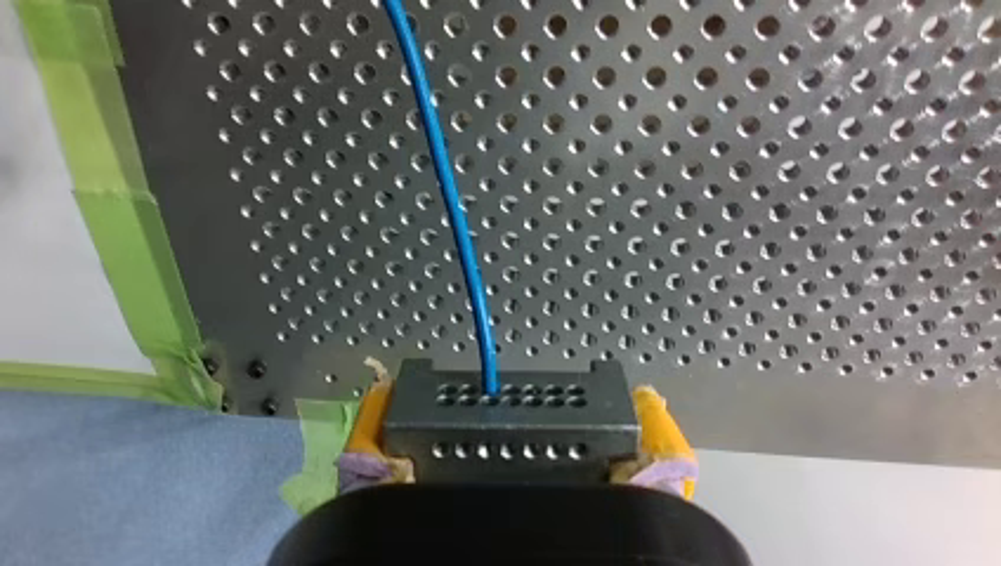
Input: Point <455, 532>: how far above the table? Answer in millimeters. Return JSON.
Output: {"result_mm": 242}
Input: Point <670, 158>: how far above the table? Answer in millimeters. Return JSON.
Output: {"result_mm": 0}
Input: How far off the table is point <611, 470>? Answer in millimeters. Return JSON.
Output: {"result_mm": 213}
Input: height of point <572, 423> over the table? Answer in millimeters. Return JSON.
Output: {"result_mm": 210}
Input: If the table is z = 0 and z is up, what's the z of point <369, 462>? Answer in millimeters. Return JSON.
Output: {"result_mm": 218}
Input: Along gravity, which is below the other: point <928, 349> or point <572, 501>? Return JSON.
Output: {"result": "point <928, 349>"}
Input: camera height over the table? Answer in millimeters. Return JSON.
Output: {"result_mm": 286}
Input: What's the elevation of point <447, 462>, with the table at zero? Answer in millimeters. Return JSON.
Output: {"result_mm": 215}
